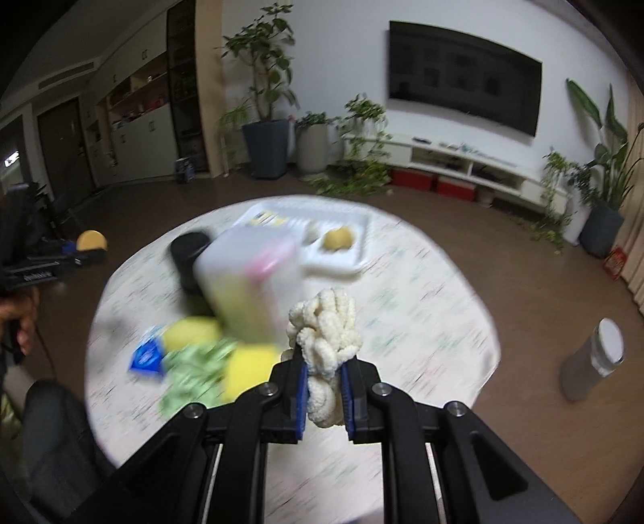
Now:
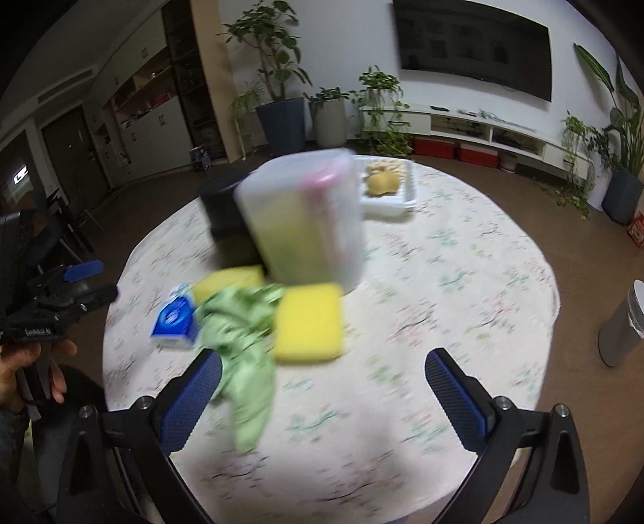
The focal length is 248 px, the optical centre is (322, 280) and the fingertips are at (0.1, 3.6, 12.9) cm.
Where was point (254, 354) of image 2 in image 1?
[207, 399]
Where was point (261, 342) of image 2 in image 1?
[214, 388]
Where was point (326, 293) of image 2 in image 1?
[264, 356]
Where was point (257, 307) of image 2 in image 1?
[210, 363]
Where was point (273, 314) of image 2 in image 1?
[224, 367]
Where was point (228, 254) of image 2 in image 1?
[193, 301]
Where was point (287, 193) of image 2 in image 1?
[236, 274]
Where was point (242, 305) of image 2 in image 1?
[199, 361]
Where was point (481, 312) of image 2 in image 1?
[406, 373]
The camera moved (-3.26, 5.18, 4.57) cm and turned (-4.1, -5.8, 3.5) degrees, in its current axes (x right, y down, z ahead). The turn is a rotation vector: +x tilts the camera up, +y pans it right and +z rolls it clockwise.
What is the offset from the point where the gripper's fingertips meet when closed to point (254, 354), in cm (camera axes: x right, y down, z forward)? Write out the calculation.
In image 1: (207, 399)
Lens distortion: too large to triangulate
Depth by eye ~ 17.9 cm
Right of the camera ~ -5.2 cm
Down from the camera ~ 5.7 cm
Offset = (right, down, depth) - fingertips = (-5.2, 5.7, 17.9) - (0.1, 3.6, 12.9) = (-5.3, 2.1, 5.0) cm
Is that point where the fingertips would close? no
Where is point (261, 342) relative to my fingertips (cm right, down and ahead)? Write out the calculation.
In image 1: (214, 388)
Lens distortion: too large to triangulate
Depth by eye ~ 18.6 cm
Right of the camera ~ -4.8 cm
Down from the camera ~ 4.9 cm
Offset = (right, down, depth) - fingertips = (-4.8, 4.9, 18.6) - (0.1, 3.6, 12.9) = (-4.9, 1.3, 5.7) cm
Is that point where the fingertips would close? no
